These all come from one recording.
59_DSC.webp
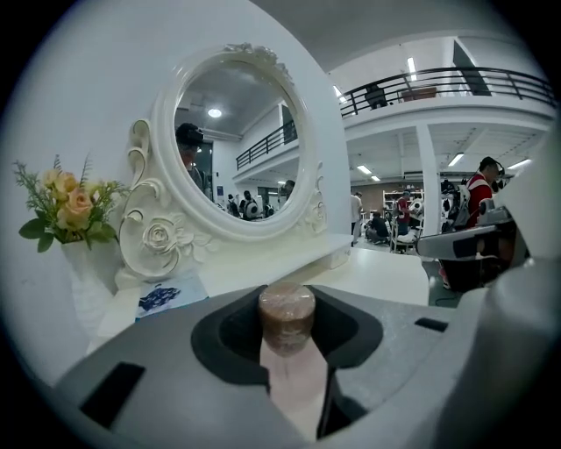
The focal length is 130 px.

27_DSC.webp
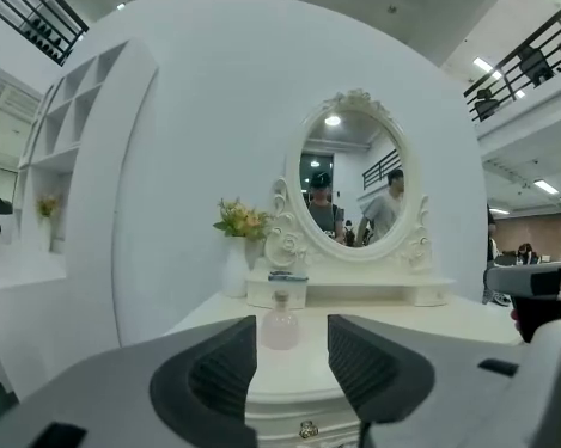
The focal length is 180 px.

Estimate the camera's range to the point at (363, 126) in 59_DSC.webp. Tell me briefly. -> Somewhere near 2.029 m.
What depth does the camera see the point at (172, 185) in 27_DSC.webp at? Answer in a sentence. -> It's about 0.676 m away.
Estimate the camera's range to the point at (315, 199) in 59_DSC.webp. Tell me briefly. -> Roughly 0.517 m from the viewpoint.
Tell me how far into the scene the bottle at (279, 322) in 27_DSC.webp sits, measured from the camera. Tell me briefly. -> 0.308 m or so.
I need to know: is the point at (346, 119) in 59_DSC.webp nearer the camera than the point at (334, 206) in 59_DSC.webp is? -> Nope.
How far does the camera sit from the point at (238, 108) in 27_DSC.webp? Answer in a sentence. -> The point at (238, 108) in 27_DSC.webp sits about 0.684 m away.
